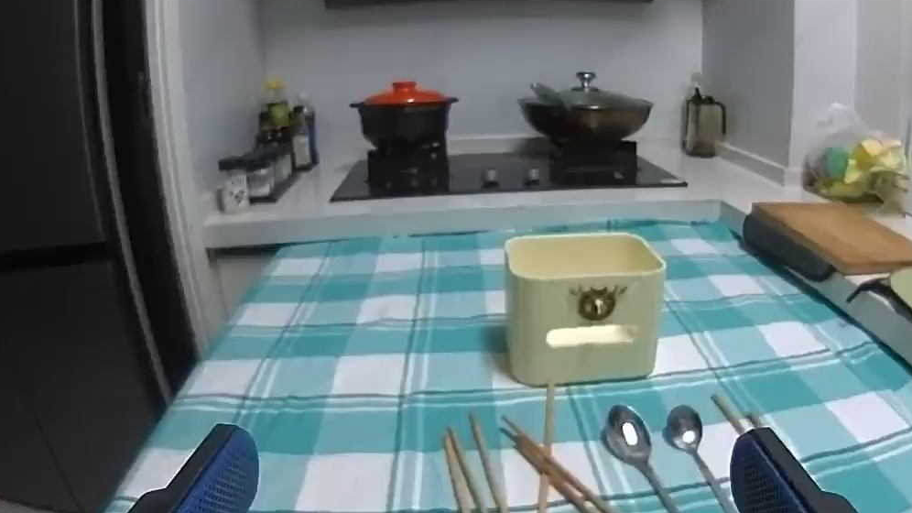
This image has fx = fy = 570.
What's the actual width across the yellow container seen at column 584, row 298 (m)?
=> 0.159 m wide.
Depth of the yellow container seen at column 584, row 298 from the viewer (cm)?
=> I'd say 55.3 cm.
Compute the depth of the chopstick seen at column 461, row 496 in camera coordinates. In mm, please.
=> I'd estimate 435 mm.
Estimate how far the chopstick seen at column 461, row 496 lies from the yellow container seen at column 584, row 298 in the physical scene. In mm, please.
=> It comes to 228 mm.
